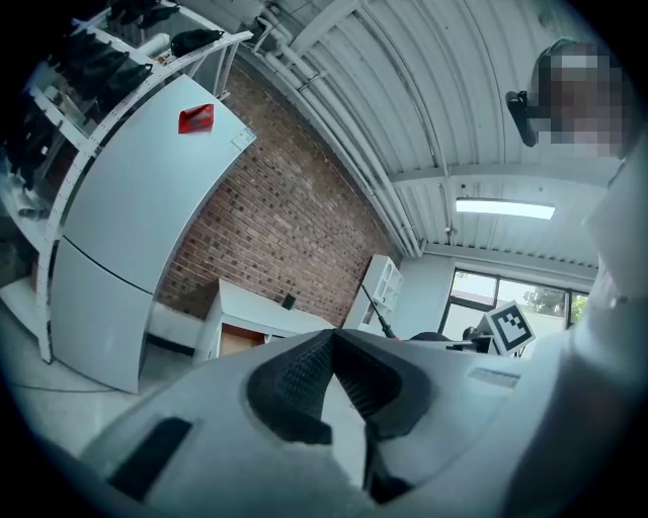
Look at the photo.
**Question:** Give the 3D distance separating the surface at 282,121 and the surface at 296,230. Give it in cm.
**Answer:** Approximately 112 cm.

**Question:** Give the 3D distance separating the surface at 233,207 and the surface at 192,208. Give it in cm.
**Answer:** Approximately 67 cm.

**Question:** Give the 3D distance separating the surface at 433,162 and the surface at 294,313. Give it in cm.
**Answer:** Approximately 238 cm.

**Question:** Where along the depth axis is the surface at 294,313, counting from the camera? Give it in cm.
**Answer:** Roughly 138 cm from the viewpoint.

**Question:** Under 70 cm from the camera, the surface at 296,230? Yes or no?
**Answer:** No.

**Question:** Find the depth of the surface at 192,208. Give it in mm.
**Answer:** The camera is 480 mm from the surface at 192,208.

